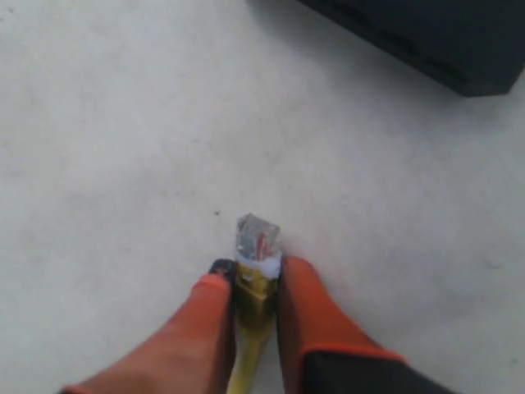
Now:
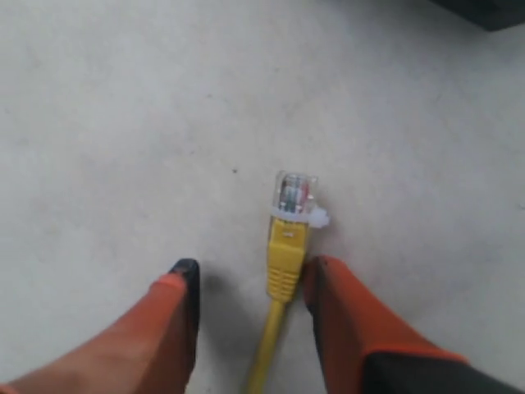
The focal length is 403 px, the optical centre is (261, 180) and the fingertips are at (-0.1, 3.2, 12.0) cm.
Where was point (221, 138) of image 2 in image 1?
[205, 181]
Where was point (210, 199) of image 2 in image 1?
[191, 238]
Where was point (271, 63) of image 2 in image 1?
[255, 114]
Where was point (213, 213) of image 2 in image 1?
[193, 252]
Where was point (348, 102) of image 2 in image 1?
[326, 154]
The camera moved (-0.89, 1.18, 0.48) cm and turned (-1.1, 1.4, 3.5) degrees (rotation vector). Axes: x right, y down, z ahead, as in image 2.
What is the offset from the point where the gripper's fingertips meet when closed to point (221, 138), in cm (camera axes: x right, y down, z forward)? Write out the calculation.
In image 1: (205, 181)
Lens distortion: small
With the camera's turn undone = (205, 181) rotated by (1.1, -1.4, -3.5) degrees = (195, 177)
Disparity in y = 177 − 138 = 39 px
Pixels from centre = 177 − 180 = -3 px
Depth = (focal length × move down − pixels from centre × move ahead) / disparity = (403 × 1.18 − (-3) × 0.48) / 39 = (475.54 − (-1.44)) / 39 = 476.98 / 39 = 12.2 cm
Right of the camera = (x − centre x) × depth / focal length = (221 − 261) × 12.2 / 403 = -1.2 cm
Down from the camera = (y − centre y) × depth / focal length = (138 − 180) × 12.2 / 403 = -1.3 cm
From the fingertips = (right, down, depth) − fingertips = (-1.2, -1.3, 12.2) − (-0.1, 3.2, 12.0) = (-1.1, -4.5, 0.2) cm
Between the fingers? no
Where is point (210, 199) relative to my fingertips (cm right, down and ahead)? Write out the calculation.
In image 1: (191, 238)
Lens distortion: small
With the camera's turn undone = (191, 238) rotated by (1.1, -1.4, -3.5) degrees = (184, 235)
Disparity in y = 235 − 199 = 36 px
Pixels from centre = 235 − 180 = 55 px
Depth = (focal length × move down − pixels from centre × move ahead) / disparity = (403 × 1.18 − 55 × 0.48) / 36 = (475.54 − 26.4) / 36 = 449.14 / 36 = 12.5 cm
Right of the camera = (x − centre x) × depth / focal length = (210 − 261) × 12.5 / 403 = -1.6 cm
Down from the camera = (y − centre y) × depth / focal length = (199 − 180) × 12.5 / 403 = 0.6 cm
From the fingertips = (right, down, depth) − fingertips = (-1.6, 0.6, 12.5) − (-0.1, 3.2, 12.0) = (-1.5, -2.6, 0.5) cm
Between the fingers? no
